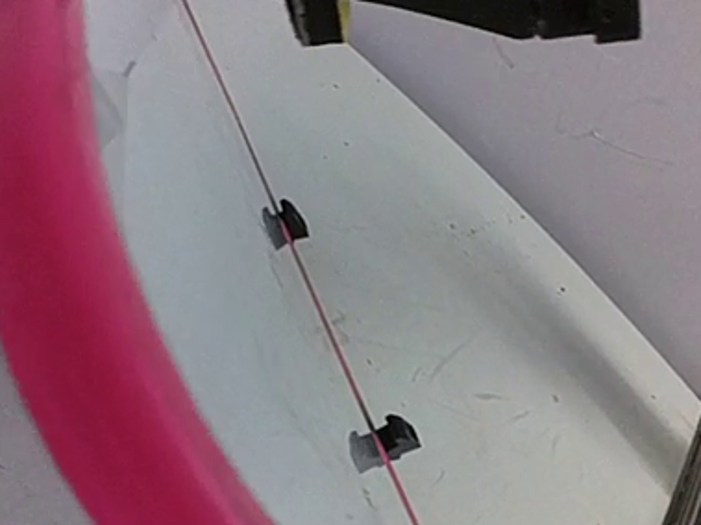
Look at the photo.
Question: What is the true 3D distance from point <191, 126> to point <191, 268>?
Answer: 15 centimeters.

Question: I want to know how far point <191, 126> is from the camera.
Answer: 46 centimeters.

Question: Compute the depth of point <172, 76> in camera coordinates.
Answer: 49 centimeters.

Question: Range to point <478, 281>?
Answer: 51 centimeters.

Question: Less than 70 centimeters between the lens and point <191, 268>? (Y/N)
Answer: Y.

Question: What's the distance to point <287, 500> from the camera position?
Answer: 29 centimeters.

